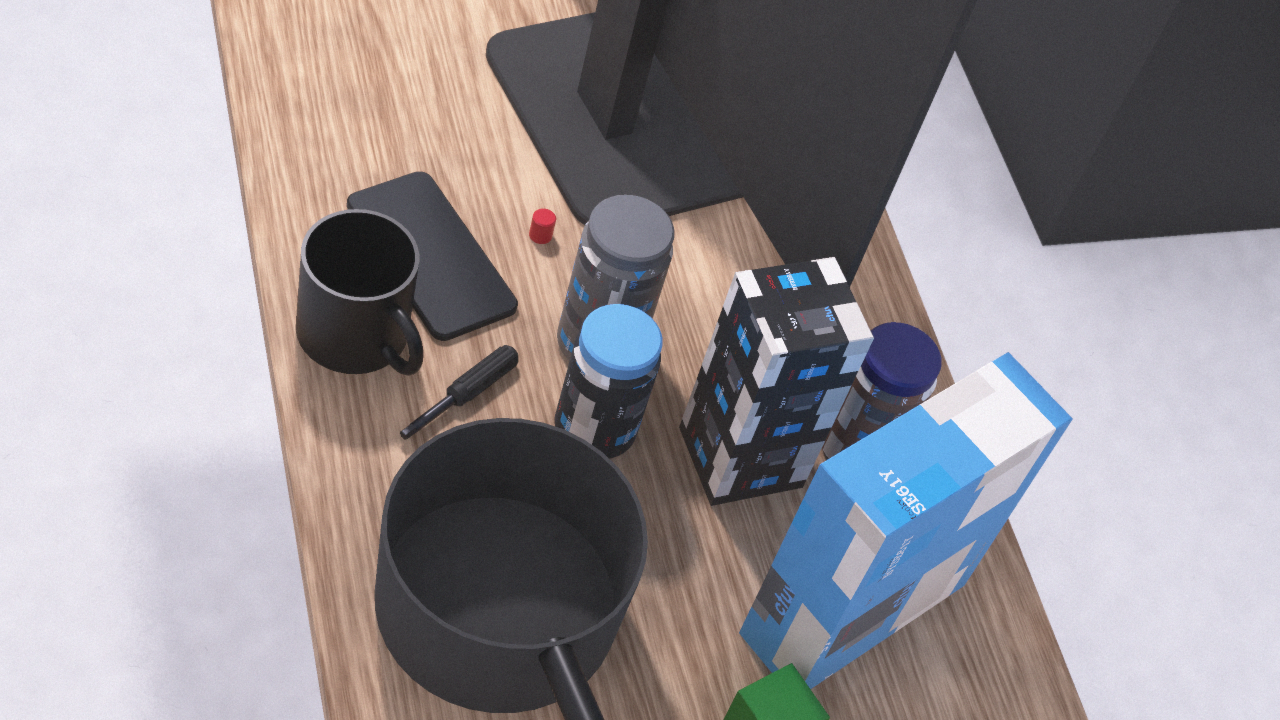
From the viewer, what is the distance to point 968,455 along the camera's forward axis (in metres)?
1.165

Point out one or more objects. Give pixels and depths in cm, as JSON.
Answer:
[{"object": "jar", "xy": [617, 262], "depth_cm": 131.2}, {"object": "box", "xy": [773, 379], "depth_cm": 124.7}]

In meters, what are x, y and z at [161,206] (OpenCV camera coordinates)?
(-0.634, -0.203, 2.536)

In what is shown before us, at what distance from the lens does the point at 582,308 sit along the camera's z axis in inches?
53.66

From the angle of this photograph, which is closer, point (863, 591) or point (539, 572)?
point (863, 591)

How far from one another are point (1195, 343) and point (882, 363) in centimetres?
154.9

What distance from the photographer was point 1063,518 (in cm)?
251.2

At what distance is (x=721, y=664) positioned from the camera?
4.246 ft

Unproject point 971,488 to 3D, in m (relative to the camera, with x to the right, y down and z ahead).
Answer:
(0.201, 0.078, 1.163)

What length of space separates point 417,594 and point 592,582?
12.0cm

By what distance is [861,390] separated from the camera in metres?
1.336

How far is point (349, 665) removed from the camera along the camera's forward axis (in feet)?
4.077

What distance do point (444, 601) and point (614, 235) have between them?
27.4cm

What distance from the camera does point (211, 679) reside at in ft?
7.074

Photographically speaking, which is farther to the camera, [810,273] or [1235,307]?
[1235,307]

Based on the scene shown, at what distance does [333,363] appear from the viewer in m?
1.369

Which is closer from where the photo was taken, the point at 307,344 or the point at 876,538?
the point at 876,538

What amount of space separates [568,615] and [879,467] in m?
0.262
